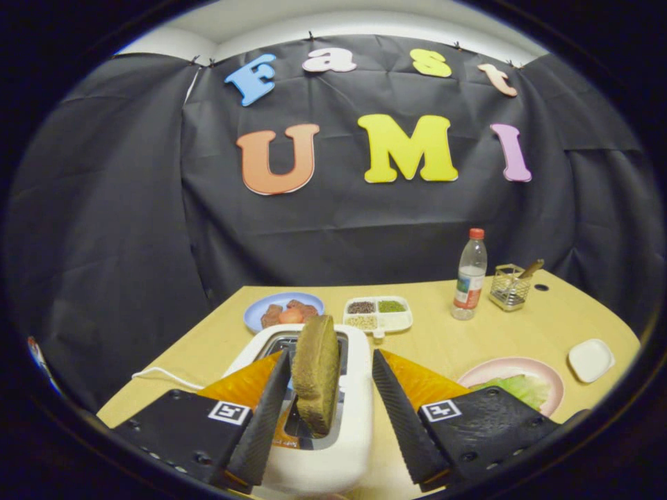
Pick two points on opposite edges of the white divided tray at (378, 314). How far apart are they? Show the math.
Physical size: about 16.2 cm
Edges: (342, 317), (412, 317)
Size in pixels = 412 - 342 = 70 px
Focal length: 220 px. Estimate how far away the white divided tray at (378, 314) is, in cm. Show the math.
Depth = focal length * physical size / size in pixels = 220 * 16.2 / 70 = 50.9 cm
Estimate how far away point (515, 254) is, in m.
0.757
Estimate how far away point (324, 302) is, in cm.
63.1
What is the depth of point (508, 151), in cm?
63.3
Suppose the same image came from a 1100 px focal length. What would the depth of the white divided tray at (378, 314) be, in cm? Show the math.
Depth = focal length * physical size / size in pixels = 1100 * 16.2 / 70 = 254.6 cm
